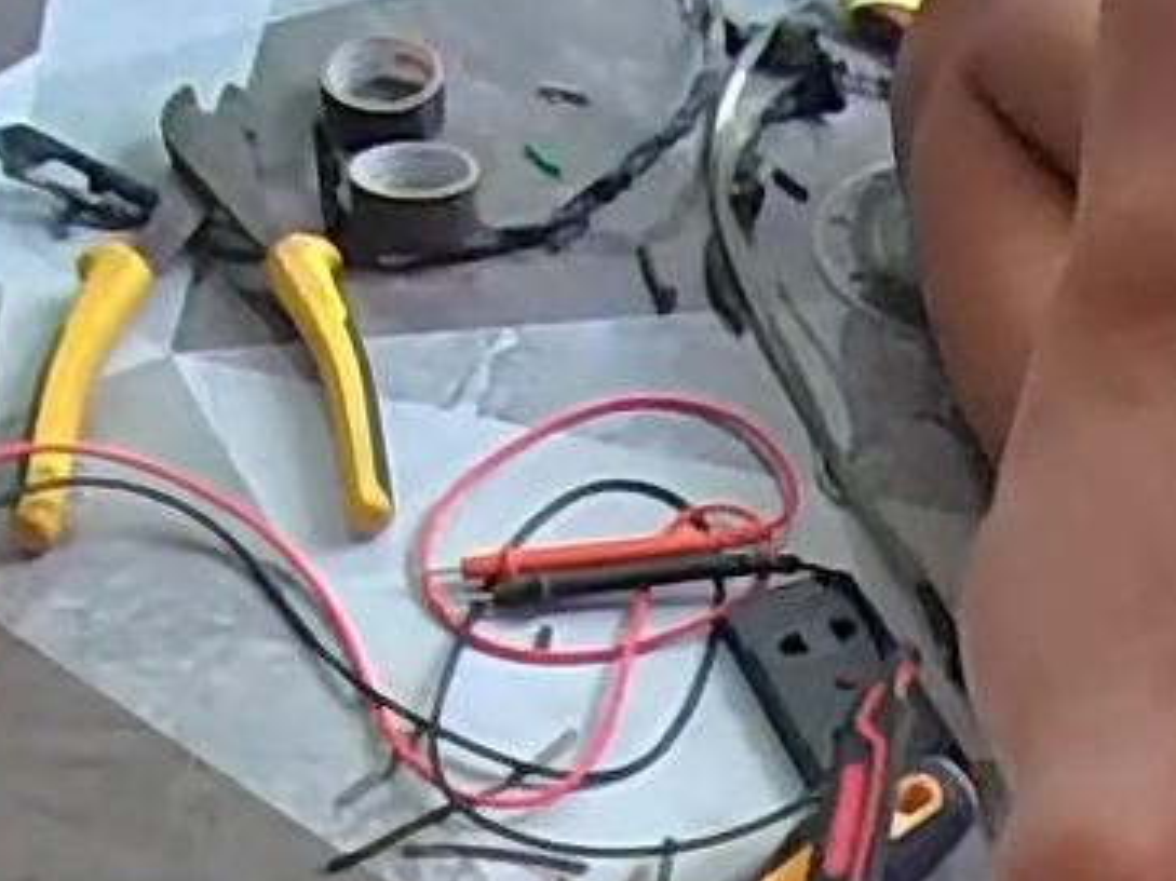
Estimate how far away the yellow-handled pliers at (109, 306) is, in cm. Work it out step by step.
Edges: (44, 132), (44, 550)
Actual size parallel to the image plane ≈ 13.4 cm
Size in the image = 550 − 132 = 418 px
Focal length ≈ 1850 px
Distance from the camera = focal length × actual size / size in the image = 1850 × 13.4 / 418 = 59.3 cm
